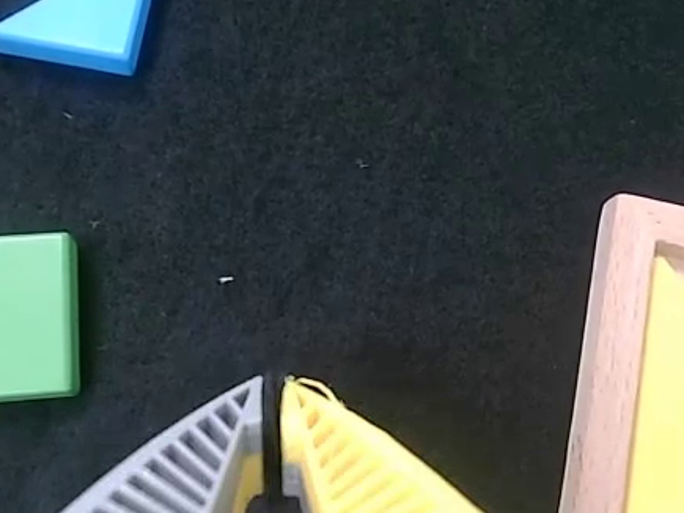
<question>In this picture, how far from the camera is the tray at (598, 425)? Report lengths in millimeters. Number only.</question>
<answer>162</answer>
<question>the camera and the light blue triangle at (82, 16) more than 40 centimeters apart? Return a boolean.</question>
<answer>false</answer>
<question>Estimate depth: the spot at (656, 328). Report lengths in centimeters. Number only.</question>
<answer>17.0</answer>
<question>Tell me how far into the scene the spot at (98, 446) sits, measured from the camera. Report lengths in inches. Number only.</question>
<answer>5.9</answer>
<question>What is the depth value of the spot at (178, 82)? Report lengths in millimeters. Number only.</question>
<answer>176</answer>
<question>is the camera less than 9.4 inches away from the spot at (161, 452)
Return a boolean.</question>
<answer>true</answer>
